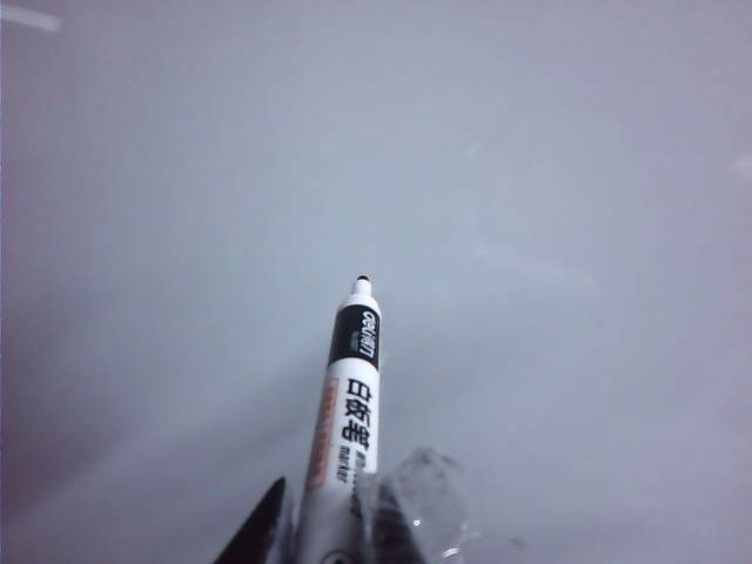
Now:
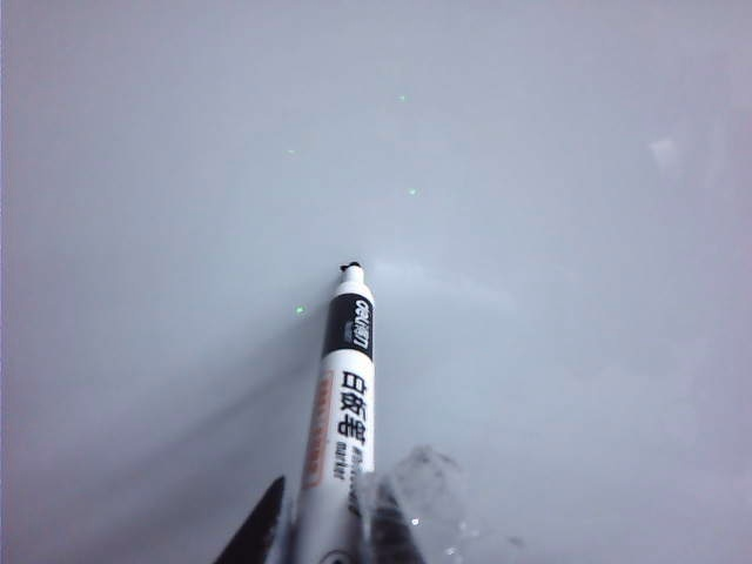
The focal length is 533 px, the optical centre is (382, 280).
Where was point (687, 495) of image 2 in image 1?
out of view
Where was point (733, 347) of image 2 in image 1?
out of view
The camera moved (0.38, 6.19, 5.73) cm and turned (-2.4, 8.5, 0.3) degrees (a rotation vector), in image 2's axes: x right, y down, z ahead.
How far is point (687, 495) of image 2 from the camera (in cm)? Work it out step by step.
Same point in image 1: out of view, so can't triangulate
Depth ~ 17.0 cm
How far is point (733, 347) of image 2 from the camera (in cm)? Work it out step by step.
Same point in image 1: out of view, so can't triangulate
Depth ~ 16.0 cm
